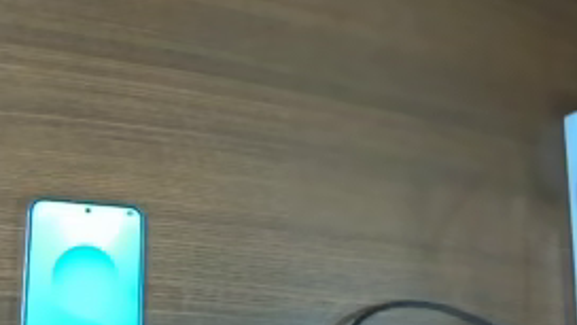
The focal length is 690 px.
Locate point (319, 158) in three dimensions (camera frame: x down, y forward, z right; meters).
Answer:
(-0.002, 0.499, 0.019)

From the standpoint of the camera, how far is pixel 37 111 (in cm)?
40.1

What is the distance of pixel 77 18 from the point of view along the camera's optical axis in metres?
0.429

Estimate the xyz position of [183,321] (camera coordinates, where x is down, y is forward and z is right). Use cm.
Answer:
(9.8, 41.7, -6.5)

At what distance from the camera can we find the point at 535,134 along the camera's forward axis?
0.614m

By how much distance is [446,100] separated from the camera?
0.573 meters

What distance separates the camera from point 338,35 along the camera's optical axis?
534 mm

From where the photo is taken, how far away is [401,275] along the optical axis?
511mm

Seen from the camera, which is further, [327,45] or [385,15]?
[385,15]

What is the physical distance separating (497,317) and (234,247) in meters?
0.222

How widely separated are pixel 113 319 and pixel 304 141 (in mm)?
188

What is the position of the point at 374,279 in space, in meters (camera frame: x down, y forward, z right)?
(0.082, 0.498, 0.058)

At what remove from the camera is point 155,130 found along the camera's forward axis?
439 mm

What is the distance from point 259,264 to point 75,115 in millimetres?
153

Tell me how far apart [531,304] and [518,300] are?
0.043ft

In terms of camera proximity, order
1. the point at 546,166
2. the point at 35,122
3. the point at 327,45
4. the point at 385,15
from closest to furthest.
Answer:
the point at 35,122
the point at 327,45
the point at 385,15
the point at 546,166

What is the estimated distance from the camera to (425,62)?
571 mm

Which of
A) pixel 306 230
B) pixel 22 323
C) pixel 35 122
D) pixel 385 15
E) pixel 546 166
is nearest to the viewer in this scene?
pixel 22 323

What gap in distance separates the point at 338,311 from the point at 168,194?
14.3cm

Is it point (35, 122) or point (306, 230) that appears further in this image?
point (306, 230)

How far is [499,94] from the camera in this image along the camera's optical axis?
60.4cm

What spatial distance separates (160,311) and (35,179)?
110 mm

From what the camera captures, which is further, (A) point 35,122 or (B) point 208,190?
(B) point 208,190
